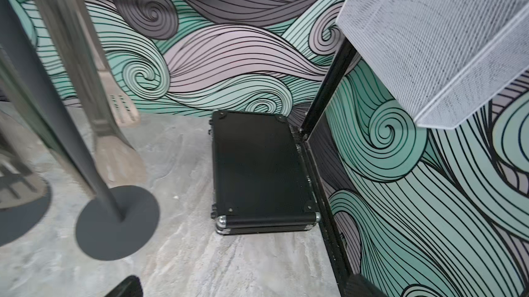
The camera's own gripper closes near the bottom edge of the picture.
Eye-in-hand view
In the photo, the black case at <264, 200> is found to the right of the gripper.
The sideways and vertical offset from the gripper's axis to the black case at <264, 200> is 1.9 in to the right and 6.2 in down.
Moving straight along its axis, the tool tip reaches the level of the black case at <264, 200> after 11.5 in.
